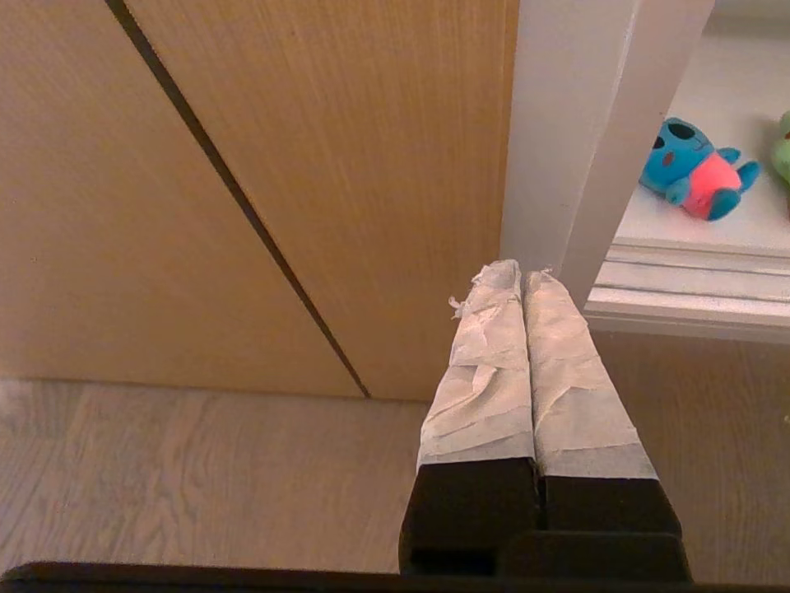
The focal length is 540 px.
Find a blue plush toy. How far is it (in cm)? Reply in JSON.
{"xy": [690, 174], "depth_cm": 68.5}
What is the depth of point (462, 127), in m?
0.25
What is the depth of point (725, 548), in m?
0.63
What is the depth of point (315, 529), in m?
0.64
